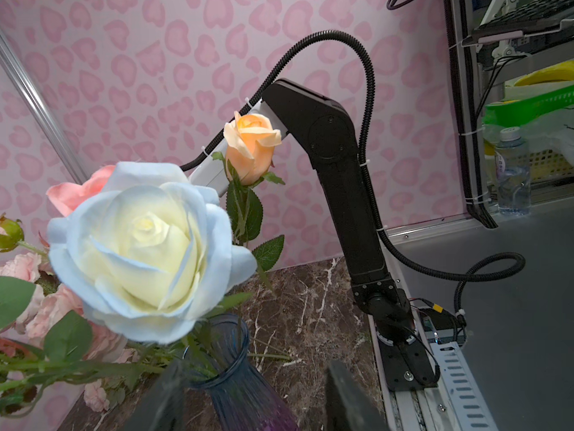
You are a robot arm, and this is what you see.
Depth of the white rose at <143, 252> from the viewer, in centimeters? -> 11.5 centimeters
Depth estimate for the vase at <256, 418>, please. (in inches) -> 14.6 inches
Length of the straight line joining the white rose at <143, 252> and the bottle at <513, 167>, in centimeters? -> 77.8 centimeters
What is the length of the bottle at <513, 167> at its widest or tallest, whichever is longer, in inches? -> 7.3 inches
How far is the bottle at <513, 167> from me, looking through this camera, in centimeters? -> 60.3 centimeters
